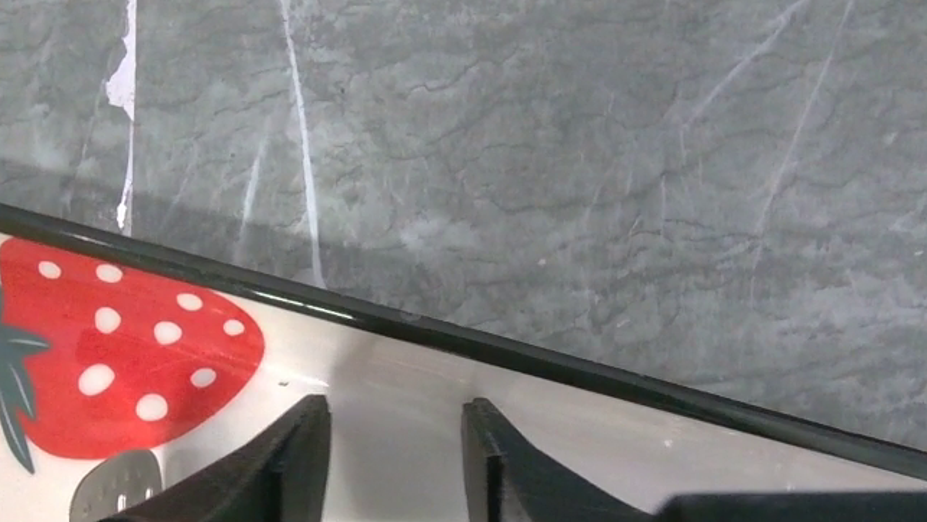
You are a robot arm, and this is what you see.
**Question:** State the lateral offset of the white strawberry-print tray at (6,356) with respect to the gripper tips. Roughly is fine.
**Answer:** left: 0.10 m

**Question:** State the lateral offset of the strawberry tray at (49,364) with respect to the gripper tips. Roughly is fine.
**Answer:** left: 0.09 m

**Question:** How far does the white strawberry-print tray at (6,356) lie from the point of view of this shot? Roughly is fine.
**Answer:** 0.16 m

